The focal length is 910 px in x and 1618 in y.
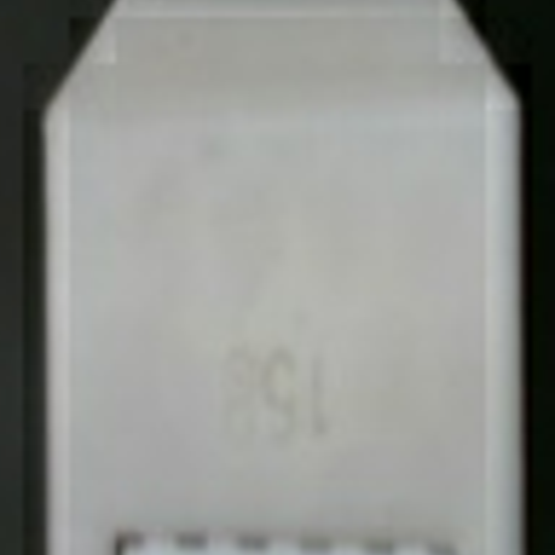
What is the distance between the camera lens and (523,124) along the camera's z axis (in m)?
0.131

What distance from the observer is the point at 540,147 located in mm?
131

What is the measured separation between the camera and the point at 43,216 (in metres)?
0.143

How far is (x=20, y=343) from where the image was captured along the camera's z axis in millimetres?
147

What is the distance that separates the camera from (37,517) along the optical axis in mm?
151
